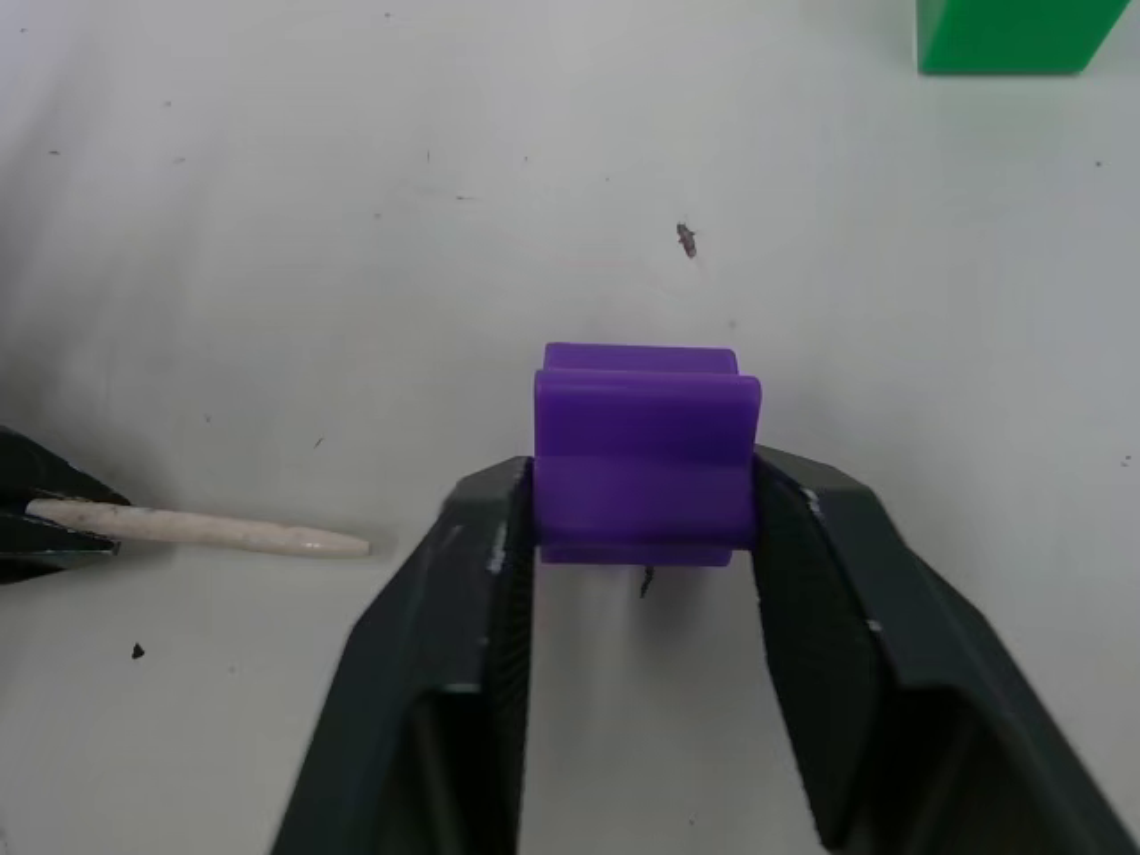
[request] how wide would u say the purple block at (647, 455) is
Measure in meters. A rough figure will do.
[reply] ~0.03 m
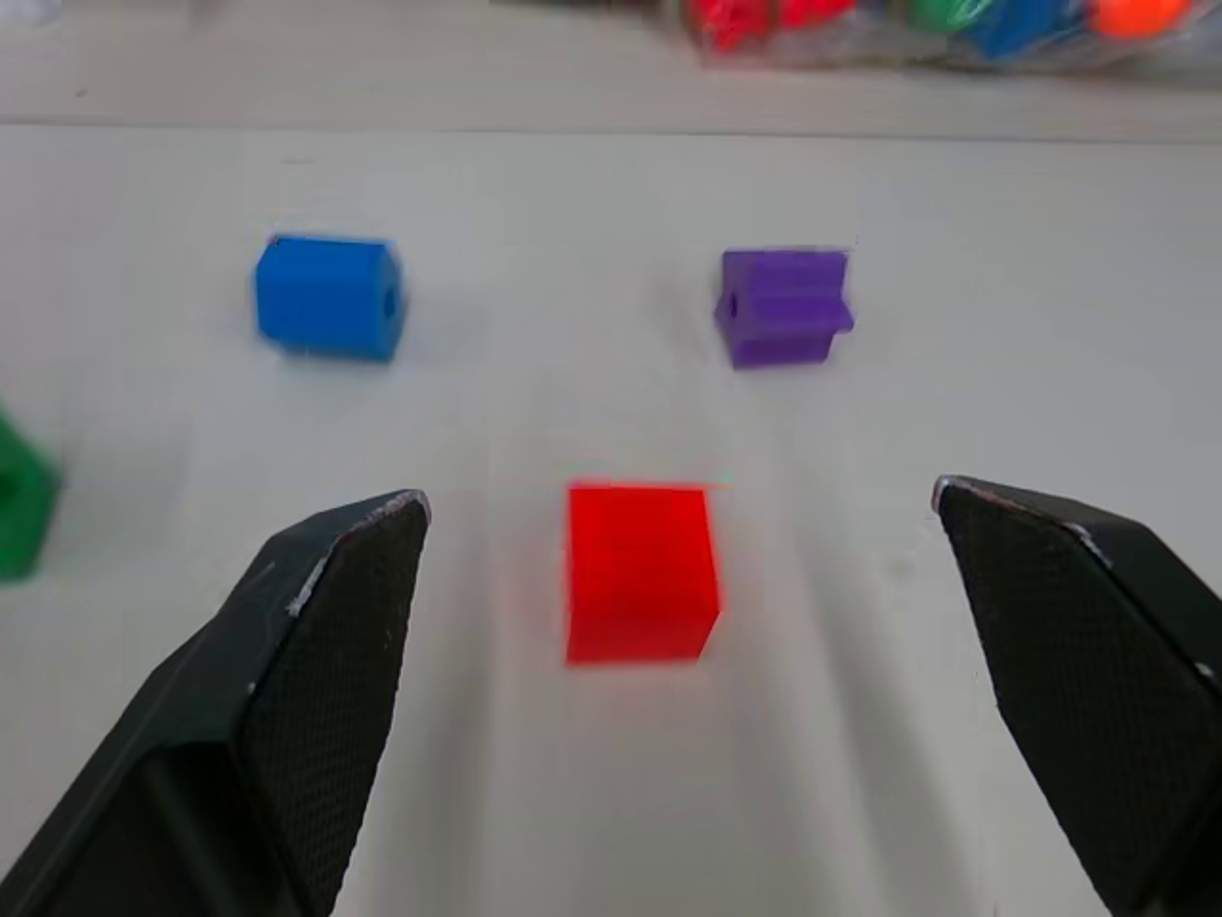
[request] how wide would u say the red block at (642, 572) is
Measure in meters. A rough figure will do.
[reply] ~0.03 m
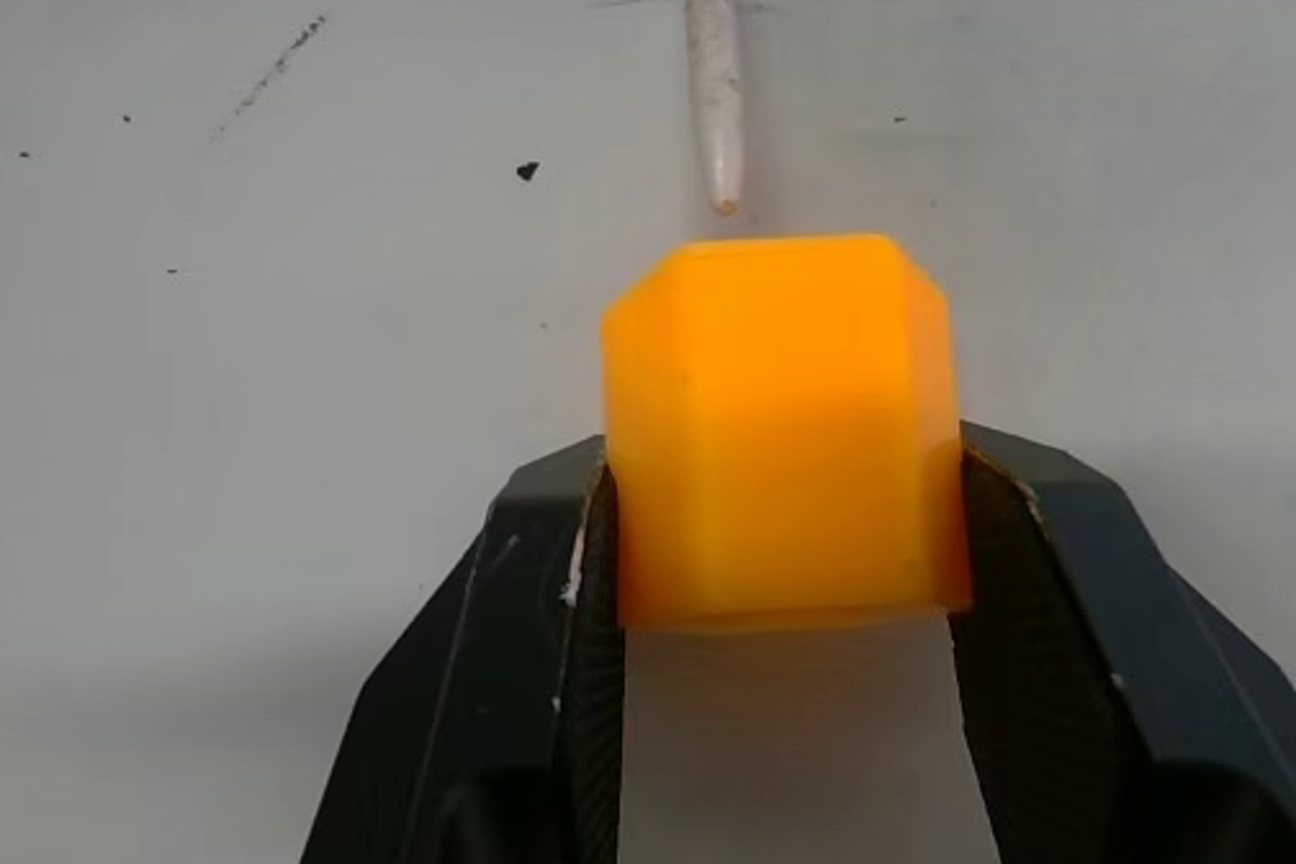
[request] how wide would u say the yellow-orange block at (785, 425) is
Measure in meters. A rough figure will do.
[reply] ~0.03 m
